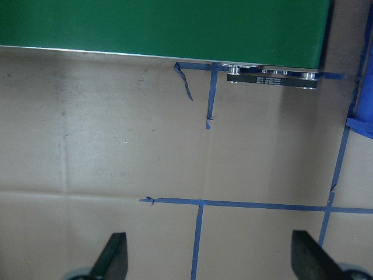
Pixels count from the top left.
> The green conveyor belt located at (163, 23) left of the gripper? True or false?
True.
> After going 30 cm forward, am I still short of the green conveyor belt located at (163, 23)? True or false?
False.
